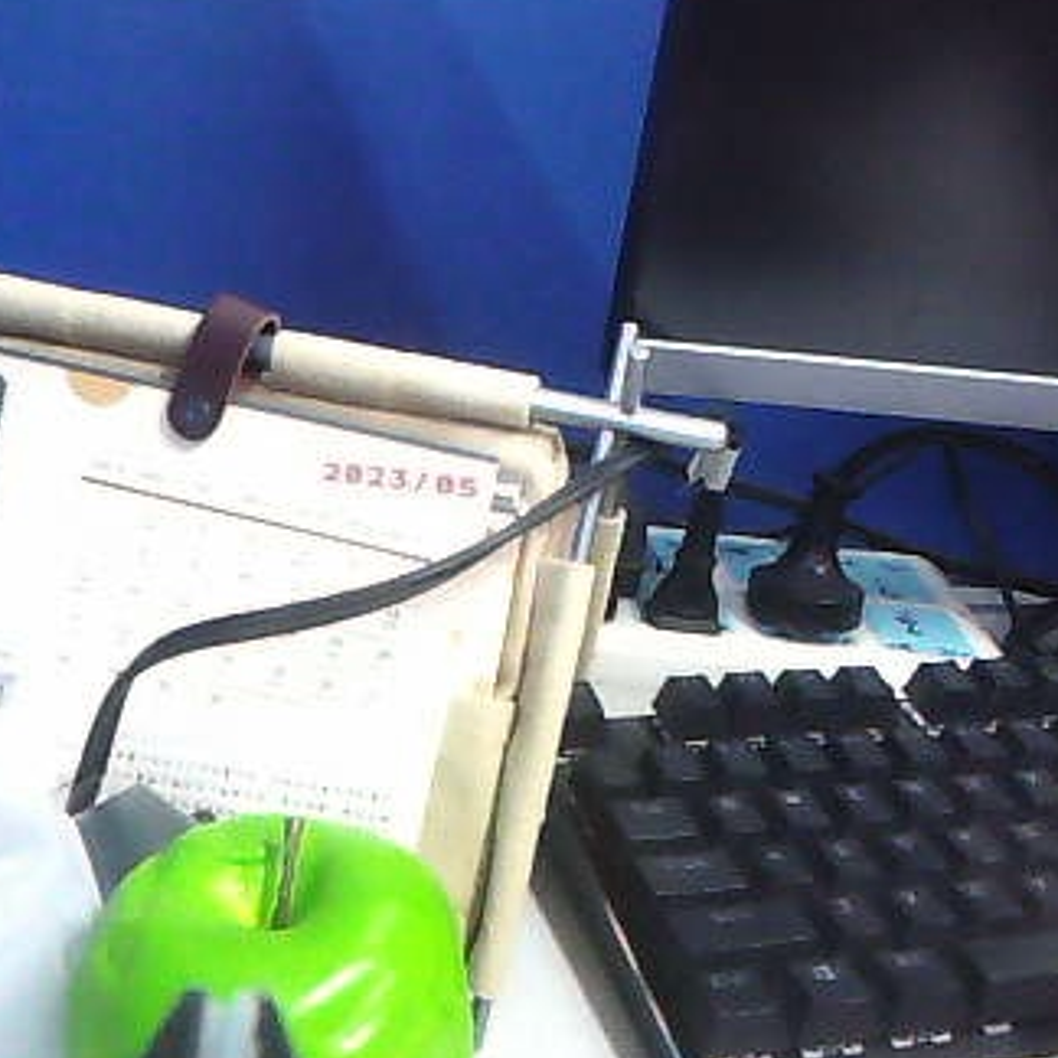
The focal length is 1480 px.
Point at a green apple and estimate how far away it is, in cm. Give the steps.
Position in the image: (311, 912)
Edge pixels: (92, 931), (469, 1052)
Size in the image = sqrt((469 - 92)^2 + (1052 - 931)^2) = 396 px
Physical size: about 7.8 cm
Distance from the camera = focal length * physical size / size in the image = 1480 * 7.8 / 396 = 29.2 cm
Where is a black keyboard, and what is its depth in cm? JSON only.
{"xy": [860, 893], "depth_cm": 38.1}
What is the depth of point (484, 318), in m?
0.584
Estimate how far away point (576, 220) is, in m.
0.569
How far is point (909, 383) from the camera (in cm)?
43.3
